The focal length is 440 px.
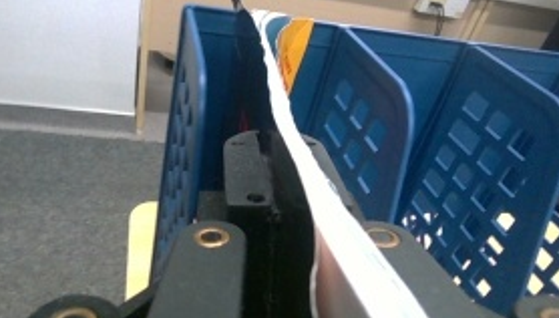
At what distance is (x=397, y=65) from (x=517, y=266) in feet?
0.40

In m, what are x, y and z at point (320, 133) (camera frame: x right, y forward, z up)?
(0.023, 0.252, 0.014)

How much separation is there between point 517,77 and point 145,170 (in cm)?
133.2

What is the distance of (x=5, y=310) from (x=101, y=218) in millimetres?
352

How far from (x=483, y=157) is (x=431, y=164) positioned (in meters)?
0.04

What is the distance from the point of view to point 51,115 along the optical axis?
1.46 m

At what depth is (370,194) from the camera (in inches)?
7.92

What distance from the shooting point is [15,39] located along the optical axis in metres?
1.28

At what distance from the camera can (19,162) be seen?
129.9 cm

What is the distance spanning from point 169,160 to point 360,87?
0.11 metres

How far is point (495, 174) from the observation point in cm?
24.4

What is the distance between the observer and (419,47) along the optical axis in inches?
10.13

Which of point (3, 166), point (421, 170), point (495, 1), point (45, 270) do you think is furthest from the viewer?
point (495, 1)

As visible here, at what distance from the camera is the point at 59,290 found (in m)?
1.00

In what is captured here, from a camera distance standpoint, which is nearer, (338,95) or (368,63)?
(368,63)

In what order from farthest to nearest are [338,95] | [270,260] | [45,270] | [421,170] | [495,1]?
1. [495,1]
2. [45,270]
3. [421,170]
4. [338,95]
5. [270,260]

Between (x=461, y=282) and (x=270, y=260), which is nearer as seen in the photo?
(x=270, y=260)

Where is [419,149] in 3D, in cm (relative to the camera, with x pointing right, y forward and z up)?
(9.0, 29.9, 0.6)

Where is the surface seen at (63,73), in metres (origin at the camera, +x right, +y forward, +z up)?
(-0.734, 1.395, 0.291)

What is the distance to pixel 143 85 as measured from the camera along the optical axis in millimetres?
1516

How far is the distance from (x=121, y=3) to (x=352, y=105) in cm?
129.1

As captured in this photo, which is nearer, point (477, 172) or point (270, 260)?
point (270, 260)

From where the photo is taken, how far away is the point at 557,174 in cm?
21.2
